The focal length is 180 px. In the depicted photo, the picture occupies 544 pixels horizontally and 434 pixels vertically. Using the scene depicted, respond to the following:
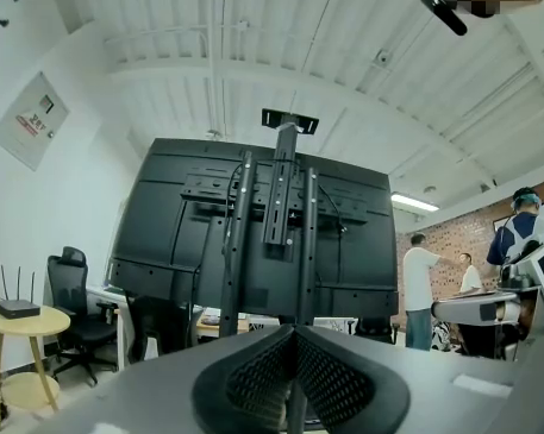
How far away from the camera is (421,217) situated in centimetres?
340.6

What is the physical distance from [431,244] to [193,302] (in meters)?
4.411

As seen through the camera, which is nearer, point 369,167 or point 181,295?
point 181,295

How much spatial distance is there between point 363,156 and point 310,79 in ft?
4.490

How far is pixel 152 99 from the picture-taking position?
1.820 meters

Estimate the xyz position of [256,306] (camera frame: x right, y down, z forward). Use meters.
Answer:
(-0.051, 0.270, 0.509)

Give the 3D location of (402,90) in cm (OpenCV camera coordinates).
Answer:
(125.3, -131.5, 137.3)

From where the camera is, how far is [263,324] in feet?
6.568

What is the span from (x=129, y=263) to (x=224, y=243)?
0.358 meters

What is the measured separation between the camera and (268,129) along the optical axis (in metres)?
2.214

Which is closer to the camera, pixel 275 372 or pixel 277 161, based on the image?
pixel 275 372

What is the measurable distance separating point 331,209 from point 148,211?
0.677 meters

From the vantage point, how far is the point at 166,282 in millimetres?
527

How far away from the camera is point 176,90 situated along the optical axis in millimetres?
1746

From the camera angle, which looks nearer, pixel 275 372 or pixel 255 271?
pixel 275 372

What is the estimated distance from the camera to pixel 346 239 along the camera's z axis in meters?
0.654

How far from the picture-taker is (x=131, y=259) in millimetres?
559
